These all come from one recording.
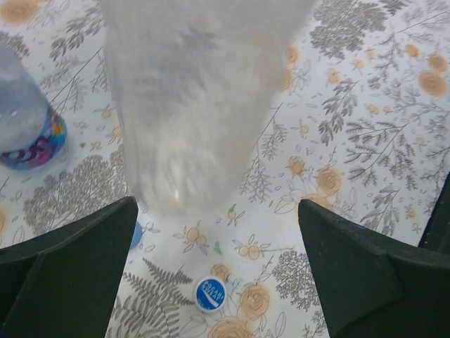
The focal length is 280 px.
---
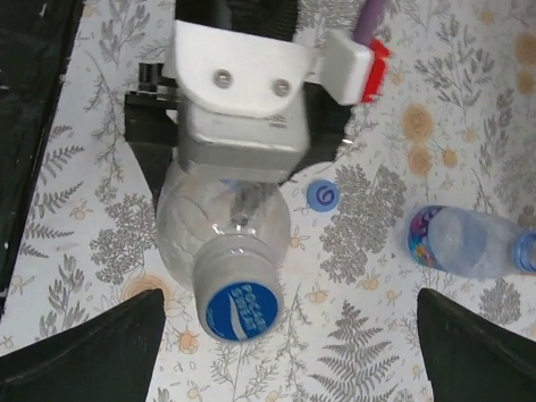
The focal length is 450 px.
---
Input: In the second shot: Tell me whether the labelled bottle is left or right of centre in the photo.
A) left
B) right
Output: B
